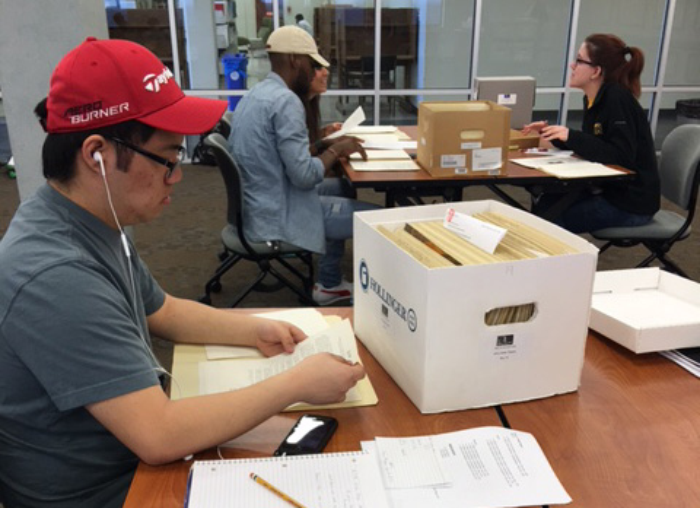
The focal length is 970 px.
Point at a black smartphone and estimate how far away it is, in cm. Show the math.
Position in the image: (308, 435)
Edges: (274, 454), (336, 419)
Span in pixels = √((336 − 274)² + (454 − 419)²) = 71 px
Actual span ≈ 10.4 cm
Distance = focal length × actual span / span in pixels = 970 × 10.4 / 71 = 142.1 cm
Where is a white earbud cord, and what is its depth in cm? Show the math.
Position in the image: (130, 269)
Edges: (95, 152), (180, 391)
Span in pixels = √((180 − 95)² + (391 − 152)²) = 254 px
Actual span ≈ 39.4 cm
Distance = focal length × actual span / span in pixels = 970 × 39.4 / 254 = 150.5 cm
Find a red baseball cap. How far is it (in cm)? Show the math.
Position in the image: (123, 92)
Edges: (51, 79), (225, 108)
Span in pixels = √((225 − 51)² + (108 − 79)²) = 176 px
Actual span ≈ 25.0 cm
Distance = focal length × actual span / span in pixels = 970 × 25.0 / 176 = 137.8 cm
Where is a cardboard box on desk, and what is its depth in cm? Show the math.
Position in the image: (458, 307)
Edges: (356, 292), (584, 336)
Span in pixels = √((584 − 356)² + (336 − 292)²) = 232 px
Actual span ≈ 35.1 cm
Distance = focal length × actual span / span in pixels = 970 × 35.1 / 232 = 146.8 cm
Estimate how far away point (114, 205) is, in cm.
141.6
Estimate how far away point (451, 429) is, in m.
1.442
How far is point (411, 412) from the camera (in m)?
1.485
